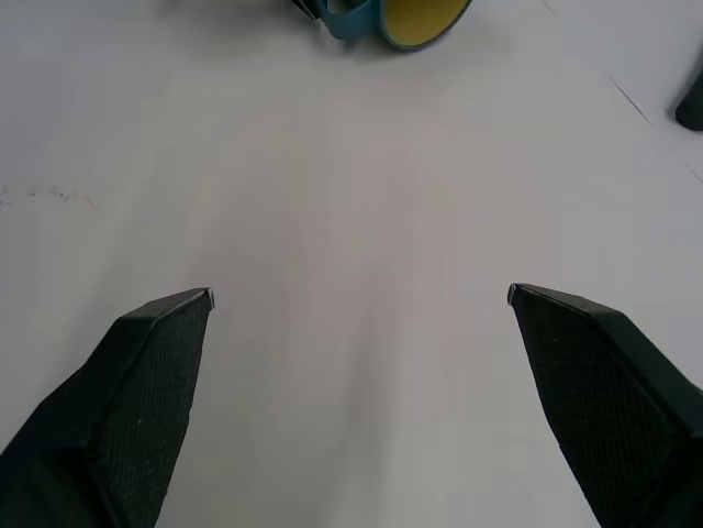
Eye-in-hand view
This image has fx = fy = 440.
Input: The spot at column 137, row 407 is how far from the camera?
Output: 6.5 cm
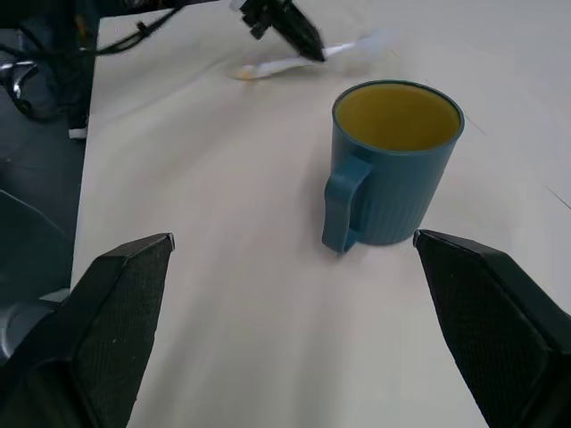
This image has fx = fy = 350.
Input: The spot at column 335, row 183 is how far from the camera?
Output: 20.0 cm
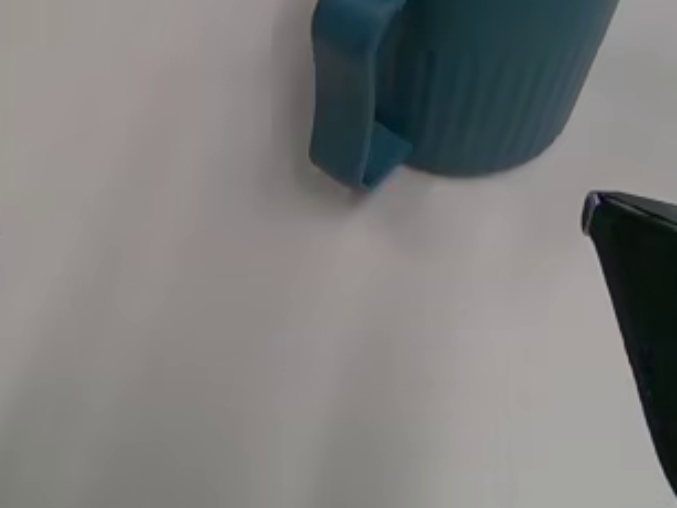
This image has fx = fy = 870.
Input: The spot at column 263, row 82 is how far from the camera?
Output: 27.3 cm
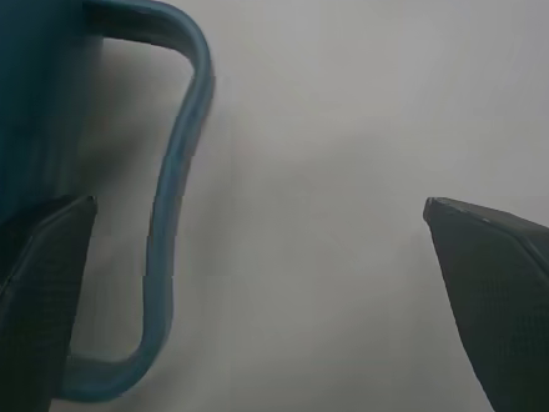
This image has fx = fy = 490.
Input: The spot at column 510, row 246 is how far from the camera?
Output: 7.7 cm
